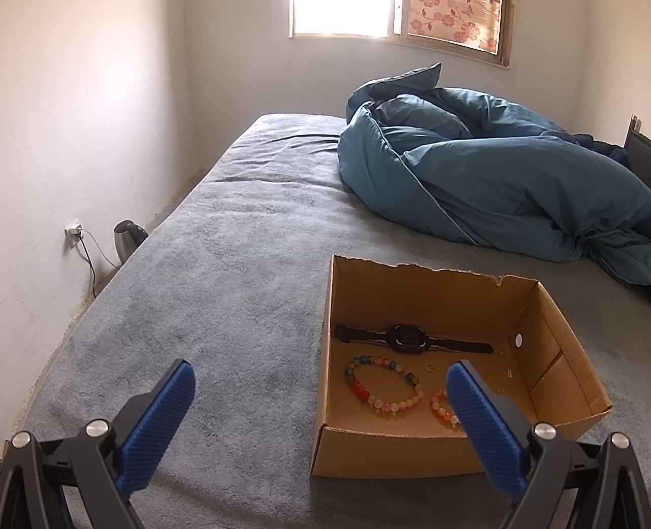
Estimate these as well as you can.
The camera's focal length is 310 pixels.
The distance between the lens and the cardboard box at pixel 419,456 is 20 cm.
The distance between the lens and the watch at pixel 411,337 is 39 cm.
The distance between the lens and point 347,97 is 174 cm.
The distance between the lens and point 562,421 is 25 cm.
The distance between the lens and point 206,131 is 190 cm.
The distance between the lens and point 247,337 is 38 cm.
